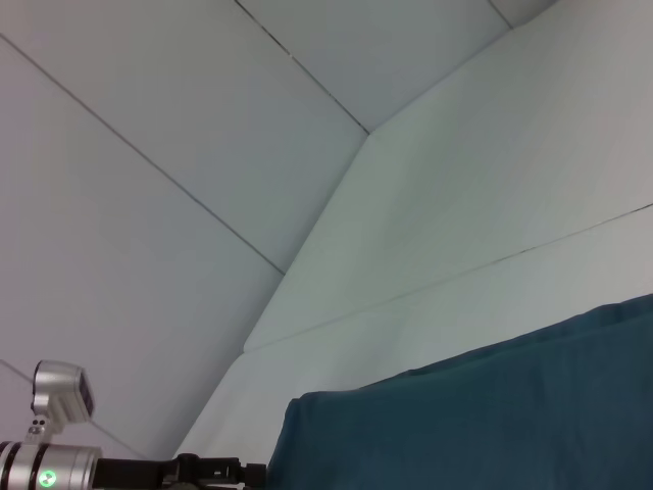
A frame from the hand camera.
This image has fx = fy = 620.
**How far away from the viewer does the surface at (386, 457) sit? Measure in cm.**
~49.8 cm

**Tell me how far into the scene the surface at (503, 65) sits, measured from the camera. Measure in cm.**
~97.2 cm

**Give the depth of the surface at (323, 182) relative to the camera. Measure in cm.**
~127.6 cm

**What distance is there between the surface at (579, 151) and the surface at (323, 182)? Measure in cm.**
~71.9 cm

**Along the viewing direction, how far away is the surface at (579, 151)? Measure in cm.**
~60.6 cm

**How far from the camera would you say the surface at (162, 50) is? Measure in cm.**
~113.9 cm

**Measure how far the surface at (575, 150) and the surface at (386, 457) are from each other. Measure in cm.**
~34.8 cm

